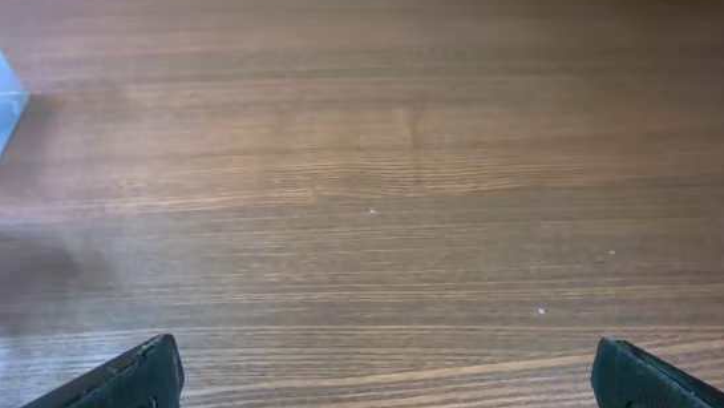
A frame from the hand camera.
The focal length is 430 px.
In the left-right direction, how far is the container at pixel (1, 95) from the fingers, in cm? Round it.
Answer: 31 cm to the left.
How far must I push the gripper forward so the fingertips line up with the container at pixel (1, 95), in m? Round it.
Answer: Approximately 0.27 m.
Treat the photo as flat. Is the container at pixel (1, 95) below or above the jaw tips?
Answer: Above.
